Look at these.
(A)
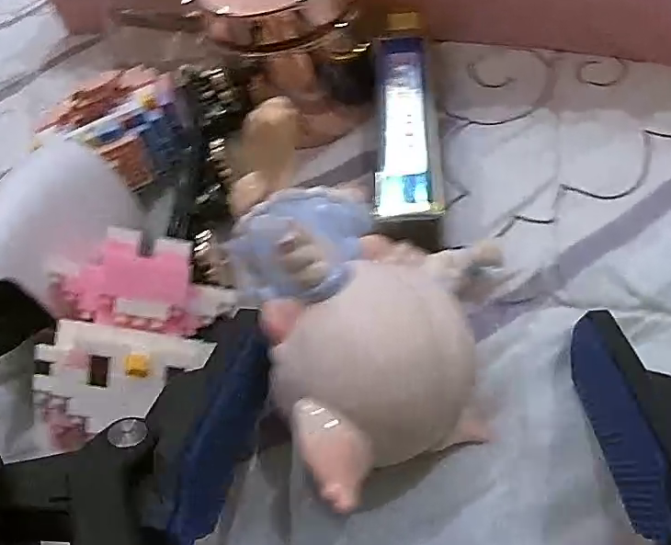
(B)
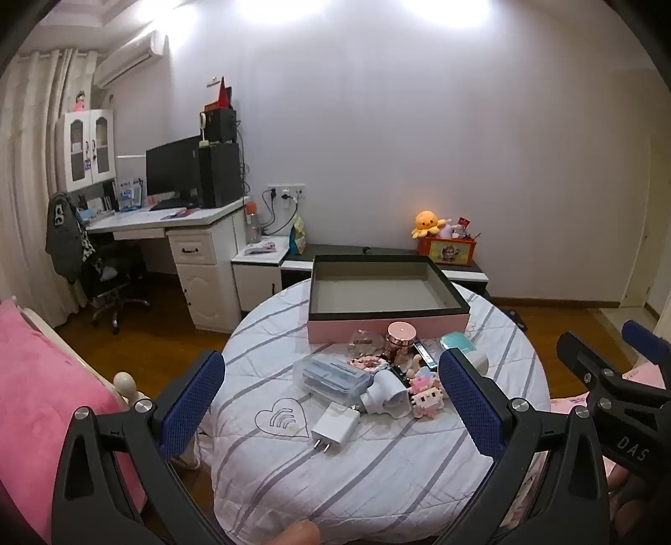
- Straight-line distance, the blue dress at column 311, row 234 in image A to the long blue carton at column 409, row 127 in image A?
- 5.0 centimeters
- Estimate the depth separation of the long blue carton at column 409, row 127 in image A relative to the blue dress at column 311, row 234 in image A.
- 3.4 centimeters
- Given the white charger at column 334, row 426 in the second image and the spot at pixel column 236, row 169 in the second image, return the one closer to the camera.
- the white charger at column 334, row 426 in the second image
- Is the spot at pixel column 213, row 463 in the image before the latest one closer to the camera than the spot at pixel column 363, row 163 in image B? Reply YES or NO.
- YES
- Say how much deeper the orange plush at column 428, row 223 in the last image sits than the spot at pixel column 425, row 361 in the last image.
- 101.3 centimeters
